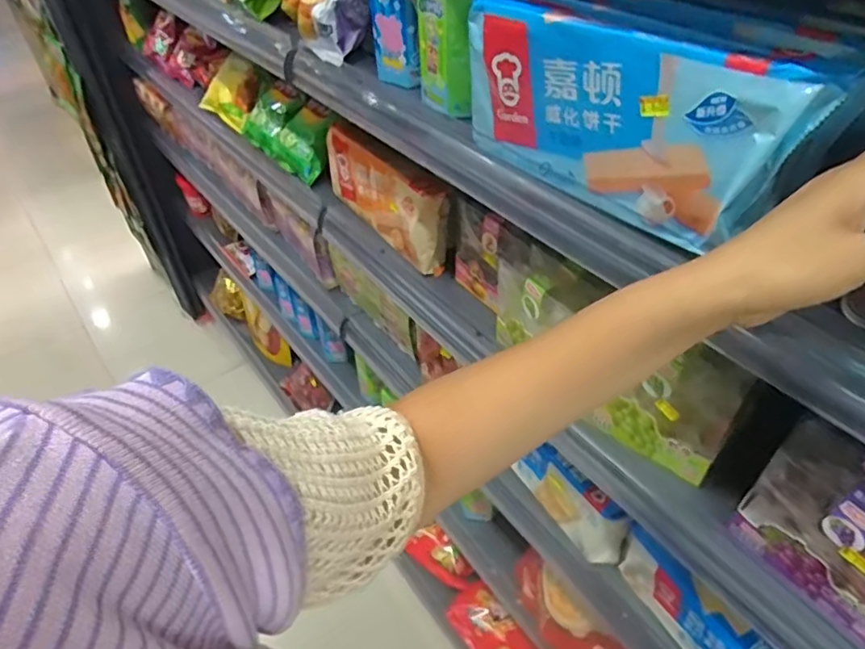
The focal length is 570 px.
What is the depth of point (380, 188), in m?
0.760
